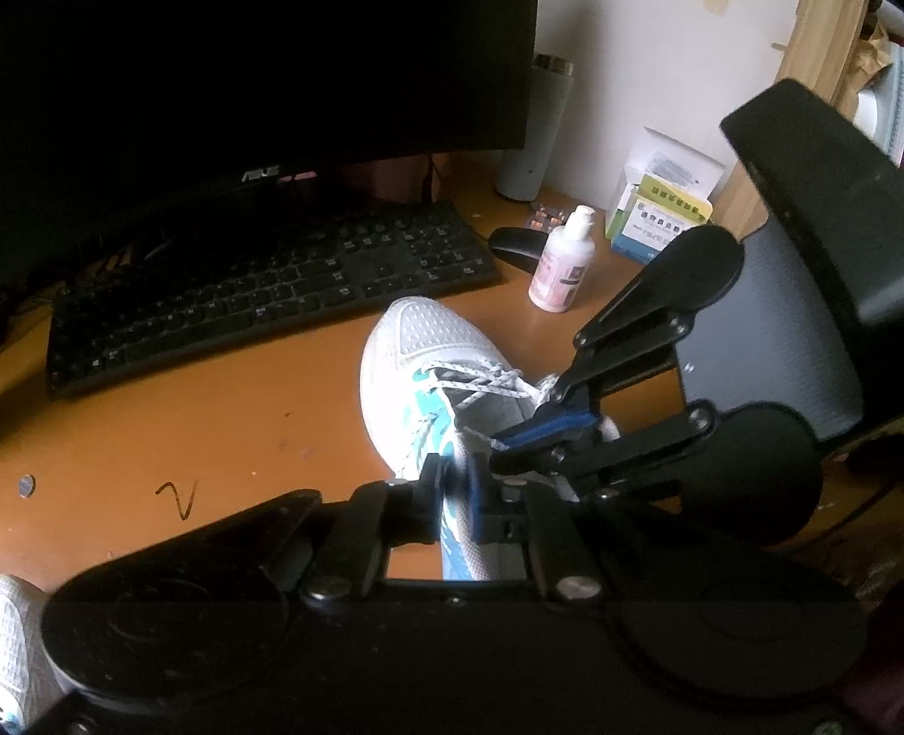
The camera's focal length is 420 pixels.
1. Which of the two, the mouse at pixel (519, 246) or the small white bottle at pixel (566, 259), is further from the camera?
My answer is the mouse.
2. Hey, how wide's the small white bottle at pixel (566, 259) in millimeters?
I'd say 44 millimetres.
3. Which has more distance from the camera: the shoe at pixel (438, 389) or the black keyboard at pixel (212, 292)?
The black keyboard is further.
